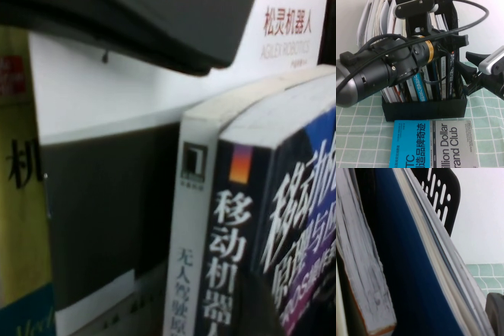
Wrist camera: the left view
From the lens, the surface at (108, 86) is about 10.8 cm away.
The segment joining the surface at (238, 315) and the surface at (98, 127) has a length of 5.2 cm.
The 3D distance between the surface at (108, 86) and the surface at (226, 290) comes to 5.9 cm.
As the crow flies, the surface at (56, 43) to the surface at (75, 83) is 1.0 cm.
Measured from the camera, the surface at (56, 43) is 9.2 cm away.
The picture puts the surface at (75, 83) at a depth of 10.0 cm.
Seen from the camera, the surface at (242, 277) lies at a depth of 10.9 cm.
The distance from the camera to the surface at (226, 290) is 11.7 cm.
